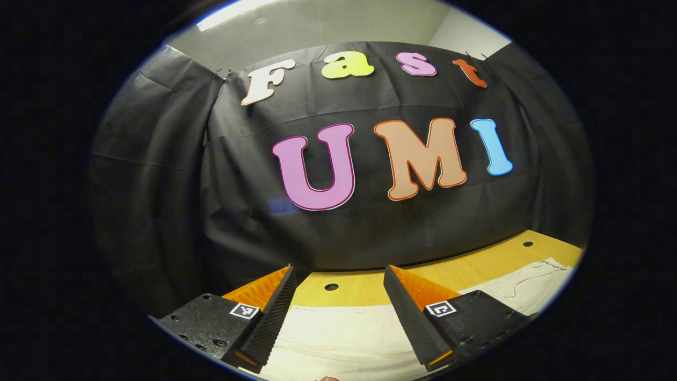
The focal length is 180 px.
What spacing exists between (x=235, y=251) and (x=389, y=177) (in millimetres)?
724

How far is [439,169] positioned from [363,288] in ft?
1.79

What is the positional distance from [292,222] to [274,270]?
283 mm

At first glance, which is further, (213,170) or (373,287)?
(213,170)

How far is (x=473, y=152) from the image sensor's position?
1.682ft

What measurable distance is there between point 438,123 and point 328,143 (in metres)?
0.43

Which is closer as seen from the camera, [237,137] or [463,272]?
[463,272]

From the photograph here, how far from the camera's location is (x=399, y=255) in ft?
1.89

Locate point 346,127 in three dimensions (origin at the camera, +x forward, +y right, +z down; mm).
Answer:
(562, 26, -249)

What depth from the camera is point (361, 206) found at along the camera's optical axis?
0.57 m

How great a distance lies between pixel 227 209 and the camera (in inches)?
24.37

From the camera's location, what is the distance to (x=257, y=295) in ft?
0.27

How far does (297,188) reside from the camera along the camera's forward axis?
1.932 feet

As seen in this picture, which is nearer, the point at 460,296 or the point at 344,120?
the point at 460,296

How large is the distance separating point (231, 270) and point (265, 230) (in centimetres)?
33.6

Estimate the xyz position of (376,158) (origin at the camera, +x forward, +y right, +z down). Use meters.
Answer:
(0.552, 0.126, -0.122)

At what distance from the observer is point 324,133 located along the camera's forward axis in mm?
569

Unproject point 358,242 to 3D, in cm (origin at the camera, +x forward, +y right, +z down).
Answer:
(59.0, 7.4, 21.3)

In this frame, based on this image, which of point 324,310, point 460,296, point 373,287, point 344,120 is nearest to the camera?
point 460,296

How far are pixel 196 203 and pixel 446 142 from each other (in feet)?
3.60

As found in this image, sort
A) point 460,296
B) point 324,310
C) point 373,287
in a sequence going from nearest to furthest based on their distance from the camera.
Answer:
point 460,296 → point 324,310 → point 373,287

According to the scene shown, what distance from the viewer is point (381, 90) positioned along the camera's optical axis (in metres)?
0.56

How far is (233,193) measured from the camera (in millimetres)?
617
